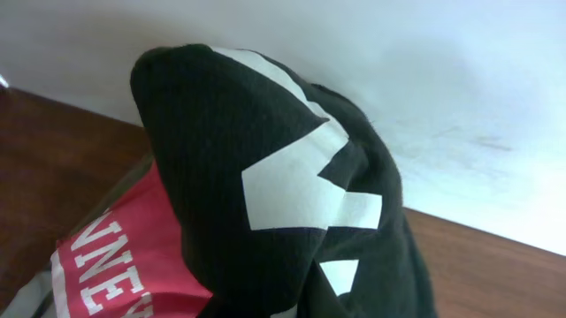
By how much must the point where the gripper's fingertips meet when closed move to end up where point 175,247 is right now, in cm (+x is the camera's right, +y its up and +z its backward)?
(-8.4, -3.5, -12.8)

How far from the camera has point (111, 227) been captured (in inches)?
8.99

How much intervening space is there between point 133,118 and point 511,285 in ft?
1.826

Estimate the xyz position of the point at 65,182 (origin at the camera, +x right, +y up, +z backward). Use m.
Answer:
(-0.243, -0.024, -0.315)

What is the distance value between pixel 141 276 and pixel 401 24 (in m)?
0.256

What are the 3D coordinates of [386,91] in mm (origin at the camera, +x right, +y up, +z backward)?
(86, 58, -239)

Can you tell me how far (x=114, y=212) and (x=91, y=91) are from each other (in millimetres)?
179

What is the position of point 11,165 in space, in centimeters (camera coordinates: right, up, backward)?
(-30.3, -0.6, -31.5)

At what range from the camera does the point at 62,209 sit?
30.3cm

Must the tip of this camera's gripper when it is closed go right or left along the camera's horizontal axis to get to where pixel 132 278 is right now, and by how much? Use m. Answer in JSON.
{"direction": "left", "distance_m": 0.112}

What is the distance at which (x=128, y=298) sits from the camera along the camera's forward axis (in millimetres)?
208

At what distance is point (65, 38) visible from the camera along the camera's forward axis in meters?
0.269

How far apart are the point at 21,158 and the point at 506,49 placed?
1.529ft

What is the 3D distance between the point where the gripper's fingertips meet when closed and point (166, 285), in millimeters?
158

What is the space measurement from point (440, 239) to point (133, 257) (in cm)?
38.4

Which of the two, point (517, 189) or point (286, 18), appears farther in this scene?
point (517, 189)

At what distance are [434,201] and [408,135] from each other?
0.501 feet

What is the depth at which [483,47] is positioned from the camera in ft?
0.618

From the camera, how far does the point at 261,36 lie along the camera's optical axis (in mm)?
220

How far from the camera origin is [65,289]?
8.24 inches

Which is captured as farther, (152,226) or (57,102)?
(57,102)

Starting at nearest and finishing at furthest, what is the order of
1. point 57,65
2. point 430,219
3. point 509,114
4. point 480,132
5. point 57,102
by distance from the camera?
1. point 509,114
2. point 480,132
3. point 57,65
4. point 57,102
5. point 430,219

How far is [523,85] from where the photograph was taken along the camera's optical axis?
0.675 ft

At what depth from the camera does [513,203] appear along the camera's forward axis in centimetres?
34.4

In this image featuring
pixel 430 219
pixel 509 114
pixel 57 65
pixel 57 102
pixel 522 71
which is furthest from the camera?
pixel 430 219

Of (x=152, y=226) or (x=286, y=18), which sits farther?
(x=152, y=226)

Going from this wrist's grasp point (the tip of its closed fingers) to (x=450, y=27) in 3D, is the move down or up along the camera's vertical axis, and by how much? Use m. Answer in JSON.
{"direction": "up", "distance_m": 0.119}
